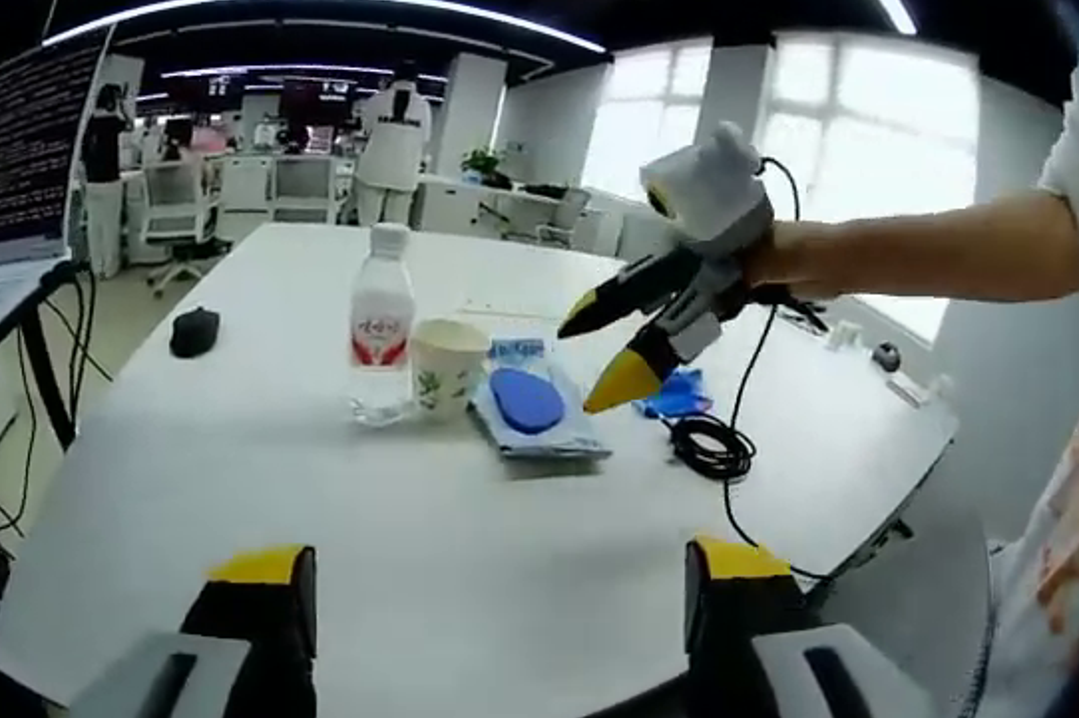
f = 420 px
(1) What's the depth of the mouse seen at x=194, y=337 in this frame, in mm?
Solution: Its depth is about 394 millimeters.
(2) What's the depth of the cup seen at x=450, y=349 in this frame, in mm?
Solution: Its depth is about 354 millimeters.
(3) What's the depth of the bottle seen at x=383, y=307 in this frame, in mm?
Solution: Its depth is about 317 millimeters.
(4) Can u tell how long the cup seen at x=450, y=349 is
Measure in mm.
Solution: It measures roughly 93 millimeters.
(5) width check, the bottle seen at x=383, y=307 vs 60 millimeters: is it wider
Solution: No
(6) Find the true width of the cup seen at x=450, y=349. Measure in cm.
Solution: Around 6.2 centimeters, I'd say.
